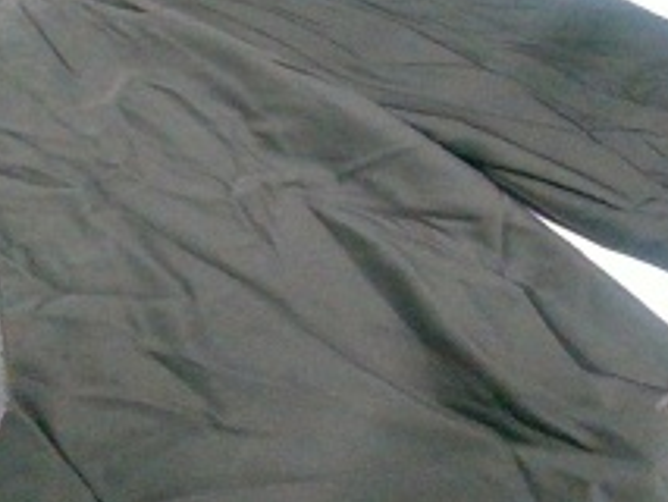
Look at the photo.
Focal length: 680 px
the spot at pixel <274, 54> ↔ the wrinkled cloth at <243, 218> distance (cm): 8.8
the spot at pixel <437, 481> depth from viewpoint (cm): 15.8
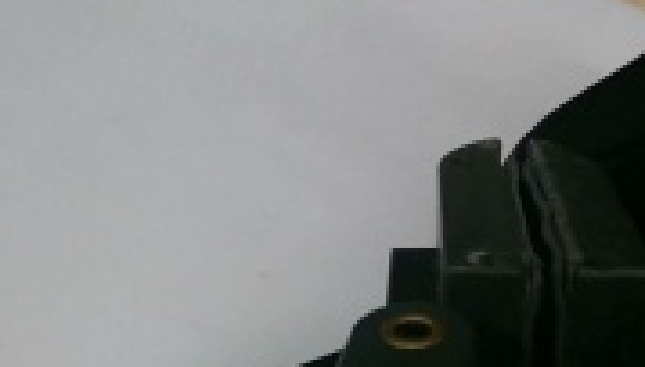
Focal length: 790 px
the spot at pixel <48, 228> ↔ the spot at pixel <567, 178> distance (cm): 16.3
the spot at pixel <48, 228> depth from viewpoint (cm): 21.9
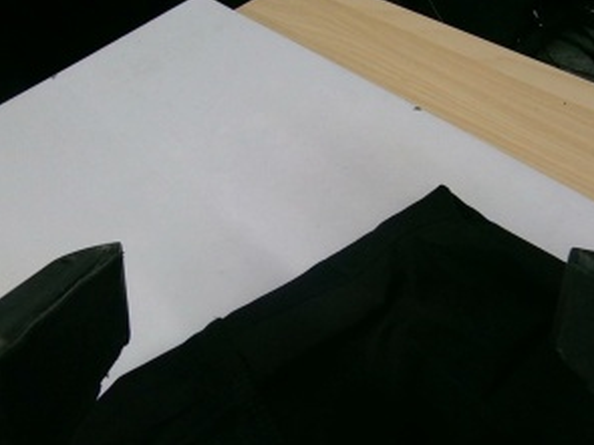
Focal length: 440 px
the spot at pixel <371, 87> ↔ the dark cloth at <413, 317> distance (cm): 13.5
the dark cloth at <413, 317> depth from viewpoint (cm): 15.5
